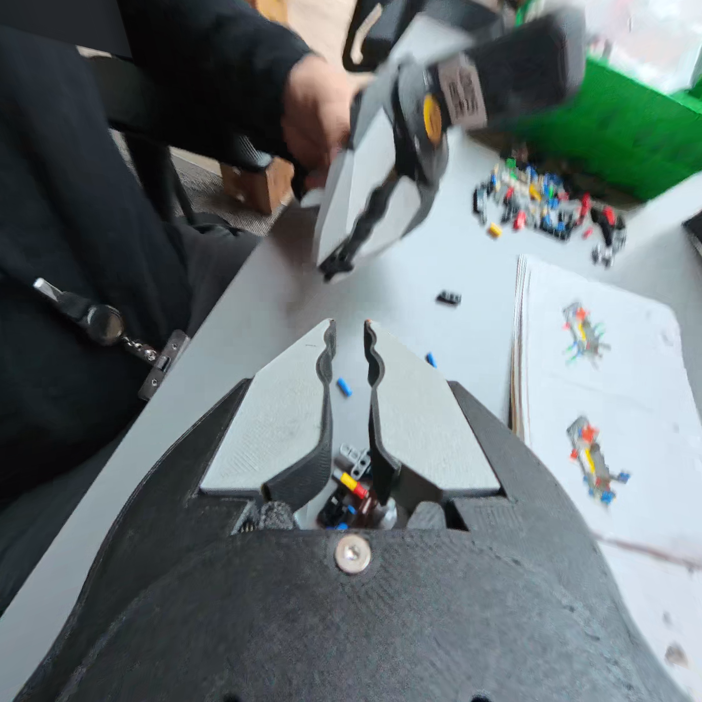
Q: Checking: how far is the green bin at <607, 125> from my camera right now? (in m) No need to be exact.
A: 0.35 meters.
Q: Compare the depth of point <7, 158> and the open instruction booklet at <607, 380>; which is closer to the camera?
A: Point <7, 158>.
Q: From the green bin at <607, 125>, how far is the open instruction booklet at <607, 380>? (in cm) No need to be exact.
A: 31 centimeters.
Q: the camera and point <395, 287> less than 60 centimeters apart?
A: Yes.
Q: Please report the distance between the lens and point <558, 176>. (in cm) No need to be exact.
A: 39 centimeters.
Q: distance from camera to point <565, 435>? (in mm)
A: 254 millimeters.
